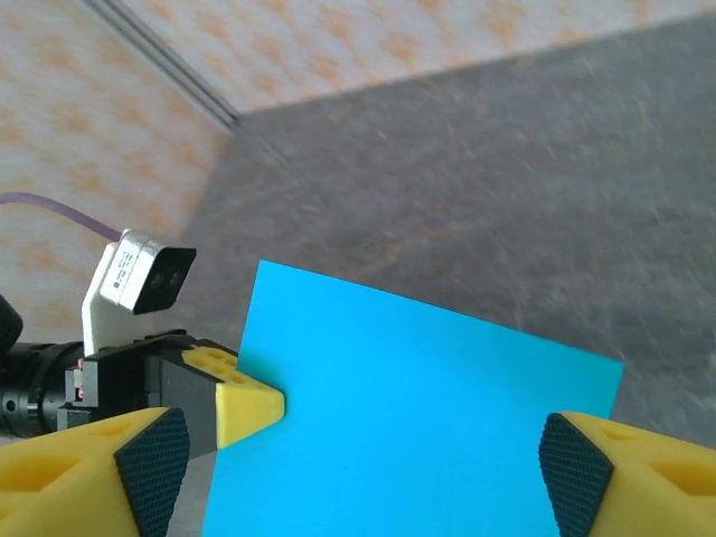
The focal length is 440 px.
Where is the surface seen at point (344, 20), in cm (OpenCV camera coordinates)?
(-2.5, -33.4, 59.5)

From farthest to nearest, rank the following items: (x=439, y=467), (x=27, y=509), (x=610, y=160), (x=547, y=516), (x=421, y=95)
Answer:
(x=421, y=95) > (x=610, y=160) > (x=439, y=467) > (x=547, y=516) > (x=27, y=509)

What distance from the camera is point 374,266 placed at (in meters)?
0.499

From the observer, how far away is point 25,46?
63.7 centimetres

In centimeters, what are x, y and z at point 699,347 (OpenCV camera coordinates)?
(23.8, 5.8, 30.6)

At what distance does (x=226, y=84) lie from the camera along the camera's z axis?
0.822 meters

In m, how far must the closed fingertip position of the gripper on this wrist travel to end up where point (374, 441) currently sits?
0.139

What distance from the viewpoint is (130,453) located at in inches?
2.90

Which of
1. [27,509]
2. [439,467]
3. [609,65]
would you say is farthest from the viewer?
[609,65]

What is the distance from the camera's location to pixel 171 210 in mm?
830

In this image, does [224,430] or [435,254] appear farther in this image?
[435,254]

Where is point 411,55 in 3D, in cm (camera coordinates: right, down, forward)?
(6.7, -29.1, 60.4)

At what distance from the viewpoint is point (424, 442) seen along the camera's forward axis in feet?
0.689

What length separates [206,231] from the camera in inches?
28.65

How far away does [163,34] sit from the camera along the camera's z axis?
75.3 centimetres

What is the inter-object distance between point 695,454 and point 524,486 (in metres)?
0.136

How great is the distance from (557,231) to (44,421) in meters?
0.407

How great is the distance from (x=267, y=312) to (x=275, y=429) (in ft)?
0.213

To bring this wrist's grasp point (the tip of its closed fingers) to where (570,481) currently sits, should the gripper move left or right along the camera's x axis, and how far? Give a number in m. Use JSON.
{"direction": "right", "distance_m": 0.039}

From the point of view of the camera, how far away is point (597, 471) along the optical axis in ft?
0.236

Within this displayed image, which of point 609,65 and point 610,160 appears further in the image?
point 609,65

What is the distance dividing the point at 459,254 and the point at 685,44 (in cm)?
29.1

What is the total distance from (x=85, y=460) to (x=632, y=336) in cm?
36.3

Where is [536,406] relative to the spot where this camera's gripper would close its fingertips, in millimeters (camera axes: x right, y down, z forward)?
(75, 27, 96)

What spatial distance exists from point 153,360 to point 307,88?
62.3 centimetres

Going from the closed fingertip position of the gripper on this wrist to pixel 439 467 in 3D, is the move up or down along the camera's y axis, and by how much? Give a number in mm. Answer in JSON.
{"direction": "down", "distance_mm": 61}

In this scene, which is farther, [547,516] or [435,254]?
[435,254]
